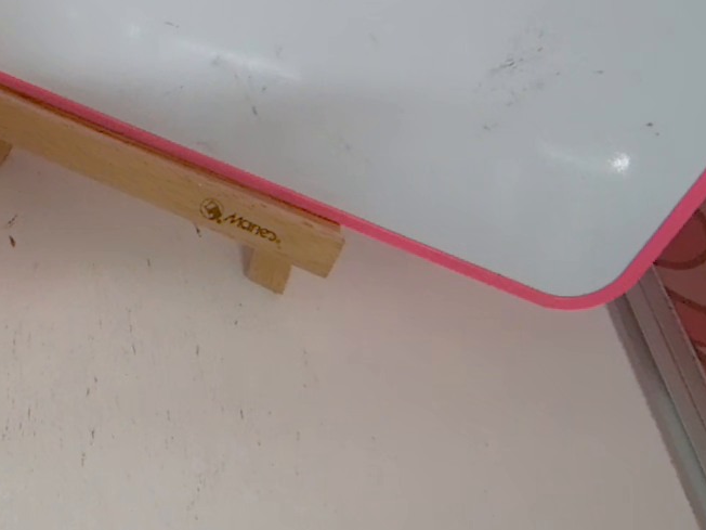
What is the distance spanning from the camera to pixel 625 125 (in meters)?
0.330

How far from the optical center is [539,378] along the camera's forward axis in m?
0.422

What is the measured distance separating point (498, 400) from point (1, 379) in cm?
23.7

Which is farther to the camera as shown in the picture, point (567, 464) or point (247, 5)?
point (567, 464)

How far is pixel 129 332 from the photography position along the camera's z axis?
0.346 m

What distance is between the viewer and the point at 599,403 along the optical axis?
1.400 ft

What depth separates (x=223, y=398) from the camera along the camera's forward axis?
35.3 centimetres

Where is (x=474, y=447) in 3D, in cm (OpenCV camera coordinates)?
(4.7, 7.6, 39.5)

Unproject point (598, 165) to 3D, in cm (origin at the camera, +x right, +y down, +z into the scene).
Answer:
(8.5, -3.8, 33.8)

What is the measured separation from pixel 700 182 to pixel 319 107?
0.447 ft

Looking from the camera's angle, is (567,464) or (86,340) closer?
(86,340)

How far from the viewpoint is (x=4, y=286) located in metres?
0.328

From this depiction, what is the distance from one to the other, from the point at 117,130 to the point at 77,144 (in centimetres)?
2.2

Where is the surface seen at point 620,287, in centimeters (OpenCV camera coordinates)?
(9.8, 0.6, 36.6)

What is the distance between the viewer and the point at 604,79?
0.323 meters

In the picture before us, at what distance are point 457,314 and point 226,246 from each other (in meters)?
0.118

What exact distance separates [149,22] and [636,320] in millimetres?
296

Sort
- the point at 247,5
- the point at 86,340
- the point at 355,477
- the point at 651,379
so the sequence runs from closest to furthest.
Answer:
the point at 247,5
the point at 86,340
the point at 355,477
the point at 651,379

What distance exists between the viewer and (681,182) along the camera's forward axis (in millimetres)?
343

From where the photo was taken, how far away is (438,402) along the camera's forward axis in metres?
0.397

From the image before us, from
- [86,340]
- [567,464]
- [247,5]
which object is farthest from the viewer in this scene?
[567,464]

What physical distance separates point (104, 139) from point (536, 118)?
17.2 centimetres
